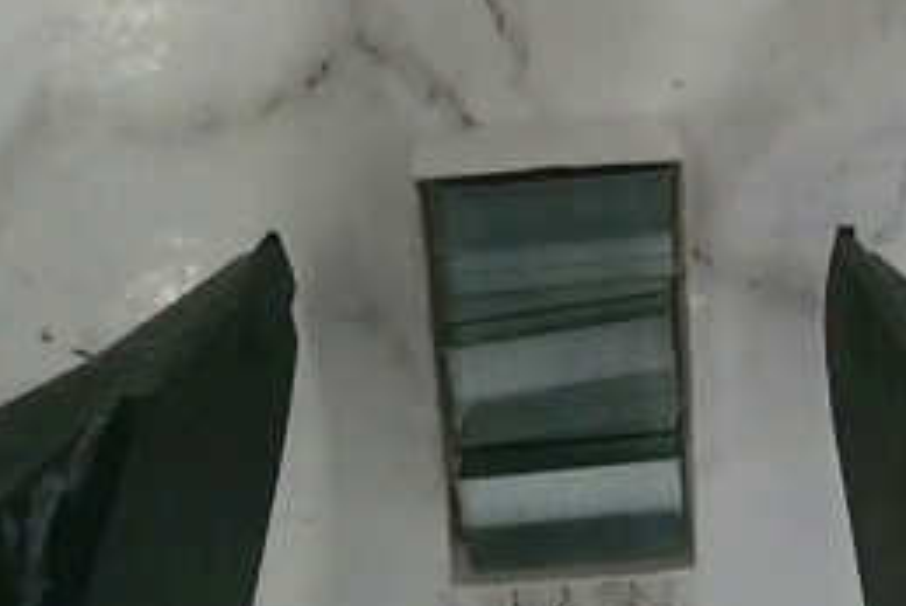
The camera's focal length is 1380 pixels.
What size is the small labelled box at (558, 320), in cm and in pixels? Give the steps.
Physical size ≈ 5.4 cm
Edge pixels: (547, 122), (572, 573)
Size in the image = √((572 - 547)² + (573 - 122)²) = 452 px
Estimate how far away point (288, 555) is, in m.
0.176
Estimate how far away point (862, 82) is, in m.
0.161
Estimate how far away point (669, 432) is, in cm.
16.0
